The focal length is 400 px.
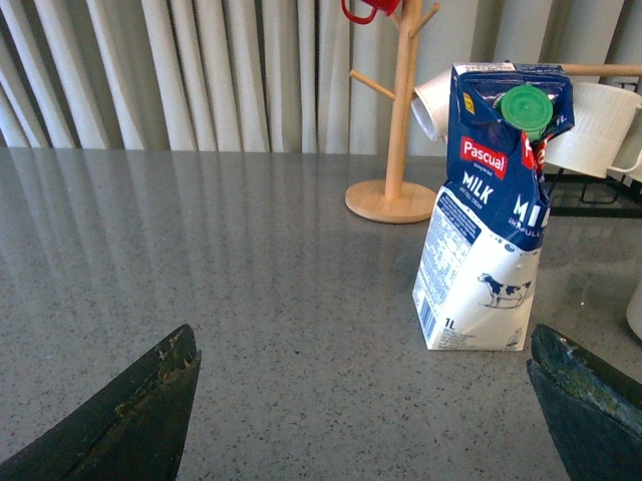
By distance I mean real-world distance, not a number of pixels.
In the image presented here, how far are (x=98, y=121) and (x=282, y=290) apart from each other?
61.2 cm

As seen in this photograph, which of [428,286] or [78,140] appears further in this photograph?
[78,140]

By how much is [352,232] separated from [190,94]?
0.44 m

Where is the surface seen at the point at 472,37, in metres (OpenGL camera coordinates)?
(0.249, 0.343, -0.651)

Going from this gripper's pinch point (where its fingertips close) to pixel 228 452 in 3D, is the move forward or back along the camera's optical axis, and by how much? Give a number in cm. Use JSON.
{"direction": "forward", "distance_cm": 12.8}

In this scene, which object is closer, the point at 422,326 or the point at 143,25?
the point at 422,326

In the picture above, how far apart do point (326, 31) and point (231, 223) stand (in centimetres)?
37.1

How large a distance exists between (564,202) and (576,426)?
0.57 meters

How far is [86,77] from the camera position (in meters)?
0.71

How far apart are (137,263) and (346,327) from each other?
0.23 meters

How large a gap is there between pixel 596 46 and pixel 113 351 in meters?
0.80

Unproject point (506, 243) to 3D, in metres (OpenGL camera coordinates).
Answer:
(0.111, 0.002, -0.239)

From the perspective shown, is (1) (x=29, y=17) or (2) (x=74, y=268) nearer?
(2) (x=74, y=268)

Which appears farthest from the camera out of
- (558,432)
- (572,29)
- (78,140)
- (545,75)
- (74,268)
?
(78,140)

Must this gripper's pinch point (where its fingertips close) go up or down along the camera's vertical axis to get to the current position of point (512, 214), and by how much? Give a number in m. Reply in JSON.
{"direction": "up", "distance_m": 0.040}

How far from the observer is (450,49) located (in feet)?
2.14

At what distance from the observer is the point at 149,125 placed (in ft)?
2.52

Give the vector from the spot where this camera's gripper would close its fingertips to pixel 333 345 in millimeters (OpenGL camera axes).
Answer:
(1, -55, -208)

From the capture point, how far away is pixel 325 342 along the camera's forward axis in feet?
1.03

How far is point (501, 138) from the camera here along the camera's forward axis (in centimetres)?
23.3

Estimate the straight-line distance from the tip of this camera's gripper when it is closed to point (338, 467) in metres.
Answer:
0.16

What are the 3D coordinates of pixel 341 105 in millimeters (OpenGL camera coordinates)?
(36, 250, -708)

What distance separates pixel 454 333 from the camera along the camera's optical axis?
291mm

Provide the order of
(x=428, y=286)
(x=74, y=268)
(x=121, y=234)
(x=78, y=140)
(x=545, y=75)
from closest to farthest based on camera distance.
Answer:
1. (x=545, y=75)
2. (x=428, y=286)
3. (x=74, y=268)
4. (x=121, y=234)
5. (x=78, y=140)

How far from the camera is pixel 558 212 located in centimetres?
53.8

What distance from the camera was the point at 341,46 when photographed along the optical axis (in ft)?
2.14

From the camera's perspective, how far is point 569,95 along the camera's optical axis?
232 mm
